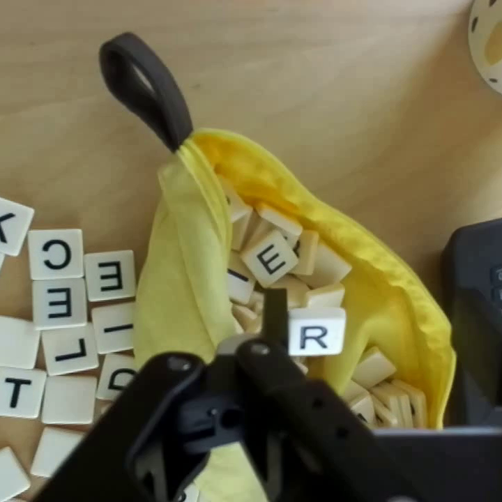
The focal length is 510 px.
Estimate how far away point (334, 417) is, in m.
0.091
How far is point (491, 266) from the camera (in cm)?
23.0
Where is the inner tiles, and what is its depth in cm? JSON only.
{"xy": [268, 260], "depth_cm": 20.5}
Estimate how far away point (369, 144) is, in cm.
23.3
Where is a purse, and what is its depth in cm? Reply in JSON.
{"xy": [182, 278], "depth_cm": 17.0}
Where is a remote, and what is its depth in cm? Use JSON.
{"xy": [491, 240], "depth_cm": 22.8}
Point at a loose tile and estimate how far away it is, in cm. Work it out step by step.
Location: (65, 307)
Opposite edges: (58, 280), (62, 327)
Apparent size = sqrt((62 - 58)^2 + (327 - 280)^2) = 47 px
Real size ≈ 1.8 cm
Distance = focal length * real size / apparent size = 510 * 1.8 / 47 = 19.5 cm
